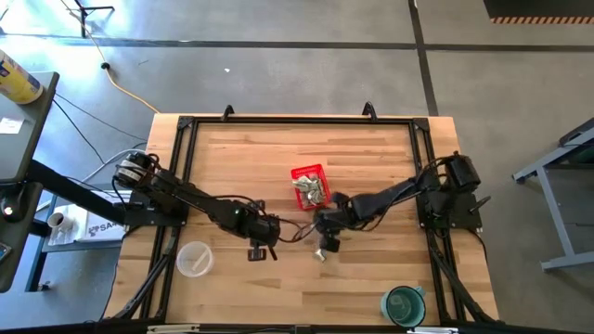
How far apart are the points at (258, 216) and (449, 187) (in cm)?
54.0
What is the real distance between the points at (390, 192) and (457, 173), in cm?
15.6
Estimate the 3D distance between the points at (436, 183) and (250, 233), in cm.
46.9
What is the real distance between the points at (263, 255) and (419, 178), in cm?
47.9
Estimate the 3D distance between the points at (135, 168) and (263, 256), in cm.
41.5
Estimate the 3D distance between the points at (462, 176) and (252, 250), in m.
0.588
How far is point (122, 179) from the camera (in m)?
0.665
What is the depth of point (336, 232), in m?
0.923
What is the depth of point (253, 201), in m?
0.919
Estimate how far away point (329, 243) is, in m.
0.890
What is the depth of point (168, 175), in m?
0.660
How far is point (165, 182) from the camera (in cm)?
65.5
